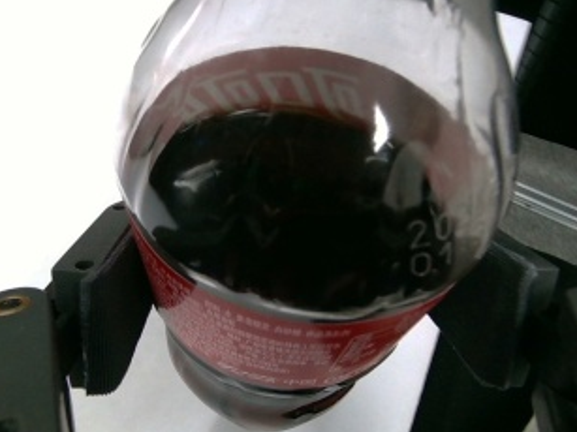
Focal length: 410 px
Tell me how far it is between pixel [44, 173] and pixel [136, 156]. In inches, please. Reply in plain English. Just about 7.6 inches.
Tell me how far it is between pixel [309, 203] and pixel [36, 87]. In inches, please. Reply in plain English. Just about 11.0 inches.
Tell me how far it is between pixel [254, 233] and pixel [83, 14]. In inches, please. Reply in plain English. Just about 13.8 inches.
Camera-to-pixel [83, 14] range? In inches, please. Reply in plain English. Maybe 12.6 inches.
